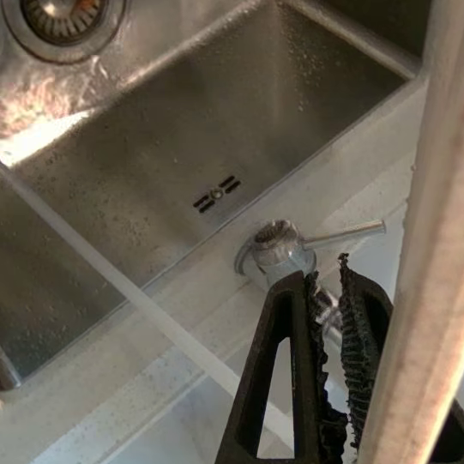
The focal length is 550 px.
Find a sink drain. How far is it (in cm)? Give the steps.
Pixel: (63, 28)
Edge pixels: (11, 31), (116, 31)
Span in pixels = 116 - 11 = 105 px
True span ≈ 9.6 cm
Distance = focal length * true span / span in pixels = 550 * 9.6 / 105 = 50.3 cm
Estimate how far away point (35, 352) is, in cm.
46.4
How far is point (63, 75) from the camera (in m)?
0.517
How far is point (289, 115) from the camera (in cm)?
55.4
